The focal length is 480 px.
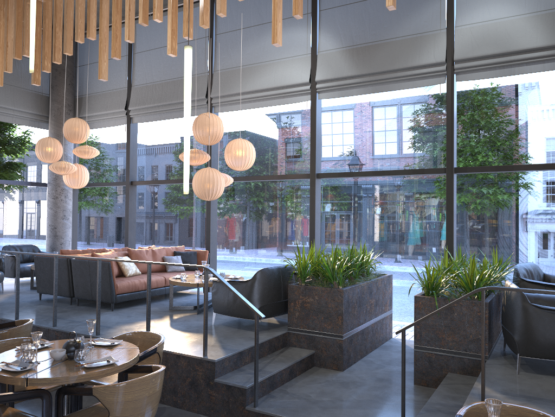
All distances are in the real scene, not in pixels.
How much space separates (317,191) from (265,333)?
280cm

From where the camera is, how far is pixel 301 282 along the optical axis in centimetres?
566

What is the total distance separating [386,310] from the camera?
661cm

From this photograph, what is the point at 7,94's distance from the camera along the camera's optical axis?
963 centimetres

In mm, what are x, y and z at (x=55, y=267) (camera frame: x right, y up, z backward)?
(-2642, -700, -5721)

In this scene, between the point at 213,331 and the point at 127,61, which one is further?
the point at 127,61

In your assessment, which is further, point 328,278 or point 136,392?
point 328,278

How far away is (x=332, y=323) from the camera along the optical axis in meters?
5.36

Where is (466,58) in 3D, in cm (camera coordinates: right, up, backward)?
(251, 199, -640)

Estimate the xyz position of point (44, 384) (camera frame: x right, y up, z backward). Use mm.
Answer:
(-1578, -1192, -3258)

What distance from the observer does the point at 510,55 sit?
618 centimetres

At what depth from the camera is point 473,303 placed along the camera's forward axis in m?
4.62

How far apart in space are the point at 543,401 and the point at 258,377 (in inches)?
88.7

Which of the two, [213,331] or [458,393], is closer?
[458,393]

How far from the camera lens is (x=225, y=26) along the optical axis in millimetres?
8535

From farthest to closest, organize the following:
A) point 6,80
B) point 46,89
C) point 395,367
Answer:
point 46,89, point 6,80, point 395,367

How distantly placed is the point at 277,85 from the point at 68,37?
3.15 meters

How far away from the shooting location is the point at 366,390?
471 cm

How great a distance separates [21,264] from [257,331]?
6.90 metres

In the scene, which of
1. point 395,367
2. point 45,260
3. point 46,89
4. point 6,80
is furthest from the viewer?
point 46,89

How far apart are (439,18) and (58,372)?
627 centimetres

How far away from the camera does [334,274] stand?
5.43 m

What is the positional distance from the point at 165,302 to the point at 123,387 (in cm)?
435
